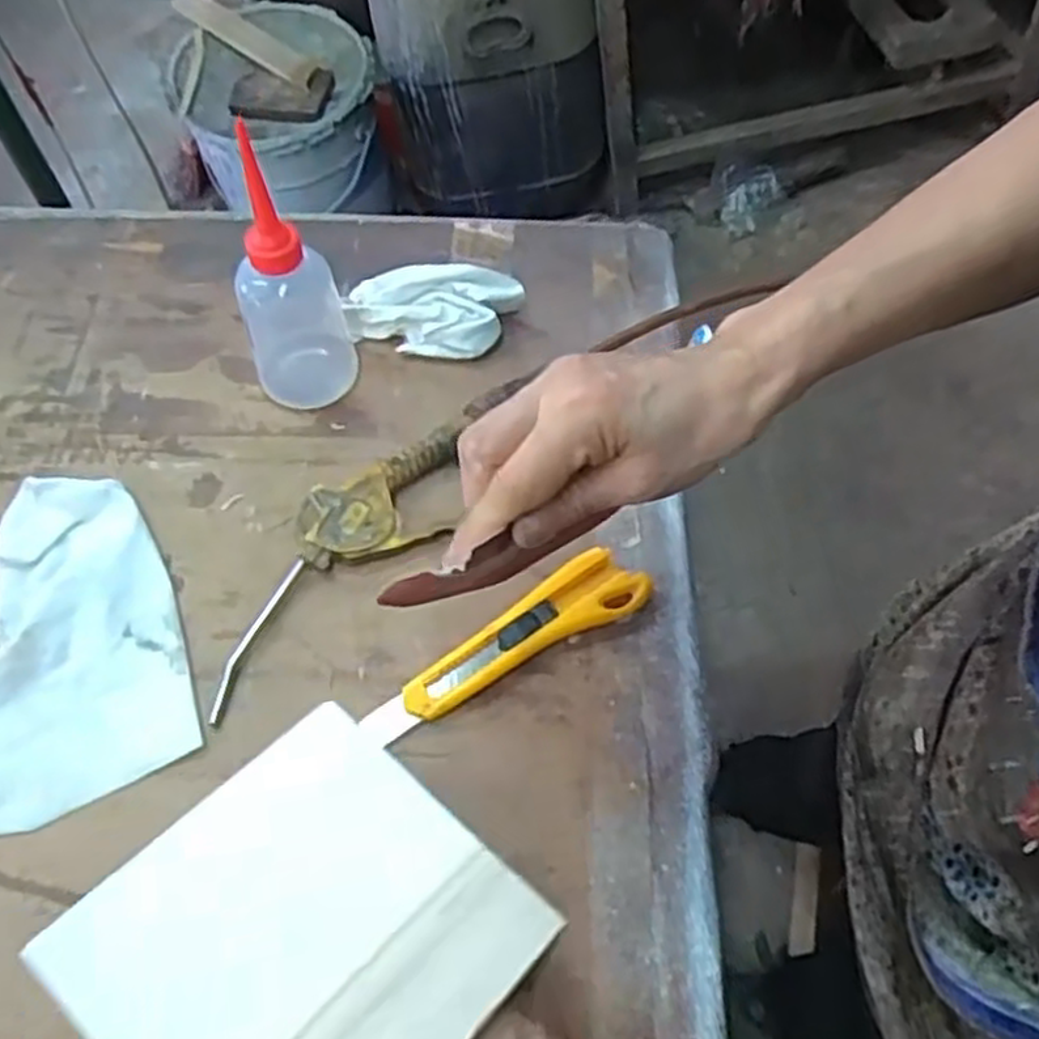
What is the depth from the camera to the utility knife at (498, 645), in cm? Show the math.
Edge pixels: (360, 726), (647, 574)
Actual span across the line of sight ≈ 17.6 cm
Span in pixels = √((647 − 360)² + (726 − 574)²) = 325 px
Focal length ≈ 920 px
Distance from the camera = focal length × actual span / span in pixels = 920 × 17.6 / 325 = 49.8 cm
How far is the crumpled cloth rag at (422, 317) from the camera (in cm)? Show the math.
Edge pixels: (341, 302), (524, 302)
Actual span across the line of sight ≈ 12.1 cm
Span in pixels = 524 − 341 = 183 px
Distance from the camera = focal length × actual span / span in pixels = 920 × 12.1 / 183 = 60.8 cm
